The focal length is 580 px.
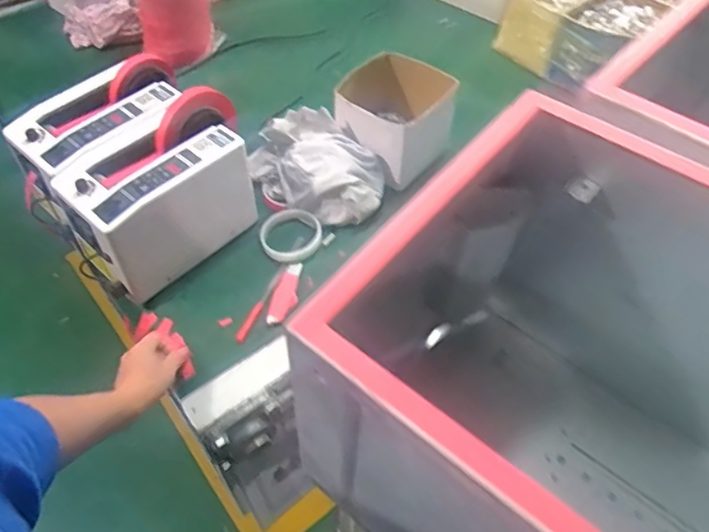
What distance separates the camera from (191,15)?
109.2 cm

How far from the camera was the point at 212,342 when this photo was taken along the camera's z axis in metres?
0.69

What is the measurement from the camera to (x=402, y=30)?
1.21 meters

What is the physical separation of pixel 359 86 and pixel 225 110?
0.20 meters

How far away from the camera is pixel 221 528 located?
1.26 metres

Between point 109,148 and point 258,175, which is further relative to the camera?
point 258,175

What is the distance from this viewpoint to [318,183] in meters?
0.78

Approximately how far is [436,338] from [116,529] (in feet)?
3.19

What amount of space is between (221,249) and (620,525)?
55.6cm

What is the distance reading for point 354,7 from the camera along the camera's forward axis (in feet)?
3.95

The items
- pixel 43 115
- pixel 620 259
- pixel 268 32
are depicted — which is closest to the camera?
pixel 620 259

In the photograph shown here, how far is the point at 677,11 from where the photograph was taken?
0.56 meters

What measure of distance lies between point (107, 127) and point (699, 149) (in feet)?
2.12

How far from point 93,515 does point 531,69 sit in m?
1.29

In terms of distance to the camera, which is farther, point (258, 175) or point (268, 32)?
point (268, 32)

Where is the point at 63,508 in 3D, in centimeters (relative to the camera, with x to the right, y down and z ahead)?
(-65.4, 54.5, 124.6)

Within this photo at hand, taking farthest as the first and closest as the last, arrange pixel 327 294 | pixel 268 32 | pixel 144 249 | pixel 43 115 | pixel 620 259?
1. pixel 268 32
2. pixel 43 115
3. pixel 144 249
4. pixel 620 259
5. pixel 327 294

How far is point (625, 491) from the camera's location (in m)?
0.61

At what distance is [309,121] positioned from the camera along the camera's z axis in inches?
31.93

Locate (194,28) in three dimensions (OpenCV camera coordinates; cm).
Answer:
(-32.0, -47.6, 113.0)

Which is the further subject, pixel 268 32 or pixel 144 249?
pixel 268 32

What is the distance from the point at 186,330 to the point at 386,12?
2.797 feet

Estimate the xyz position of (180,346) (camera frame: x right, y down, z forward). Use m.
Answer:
(-0.212, 0.099, 0.688)
